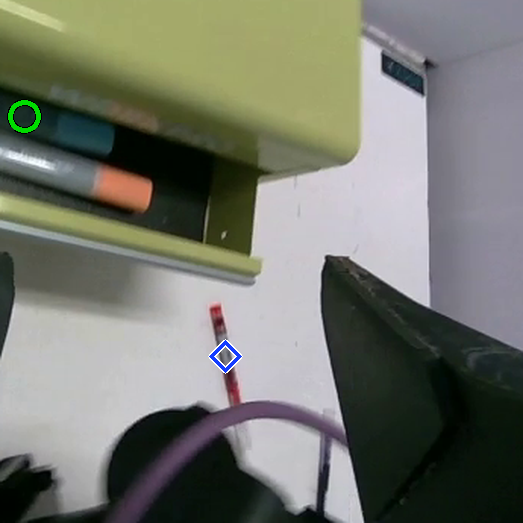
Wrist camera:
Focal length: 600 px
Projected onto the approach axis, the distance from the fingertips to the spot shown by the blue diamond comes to 16.3 cm.
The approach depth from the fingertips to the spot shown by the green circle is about 19.3 cm.
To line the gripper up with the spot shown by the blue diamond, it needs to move 4.2 cm right.
